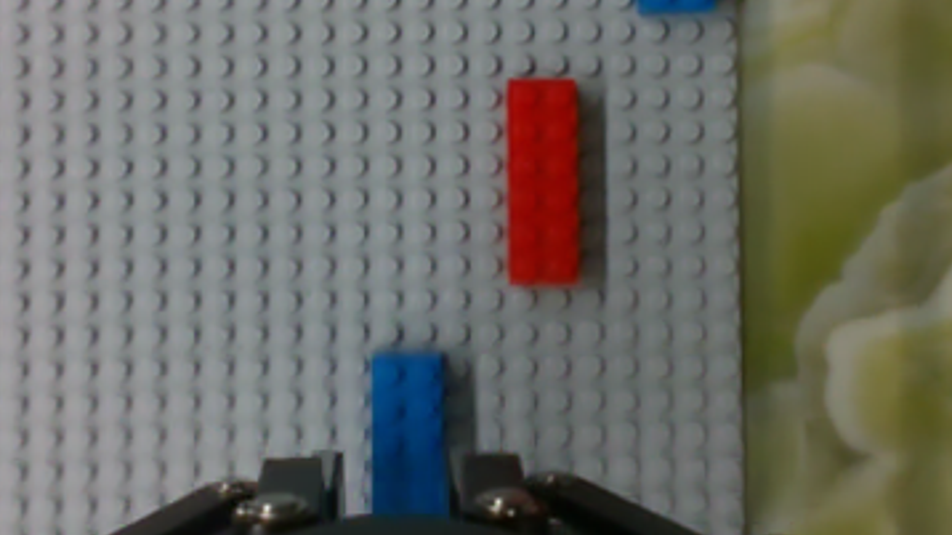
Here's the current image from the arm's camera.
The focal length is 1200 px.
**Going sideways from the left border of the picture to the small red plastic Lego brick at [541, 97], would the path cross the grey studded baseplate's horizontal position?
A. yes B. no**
A.

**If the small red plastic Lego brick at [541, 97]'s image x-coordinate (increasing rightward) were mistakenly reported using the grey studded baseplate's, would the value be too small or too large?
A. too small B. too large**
A.

